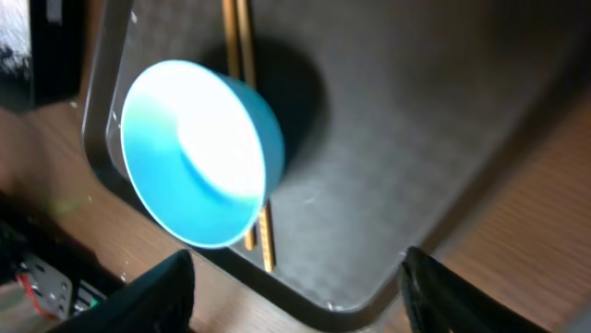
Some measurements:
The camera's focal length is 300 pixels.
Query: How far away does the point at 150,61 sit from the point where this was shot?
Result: It's roughly 23.8 cm from the lens.
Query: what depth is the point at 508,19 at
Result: Approximately 16.0 cm.
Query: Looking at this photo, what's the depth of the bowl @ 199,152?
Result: Around 24.0 cm.
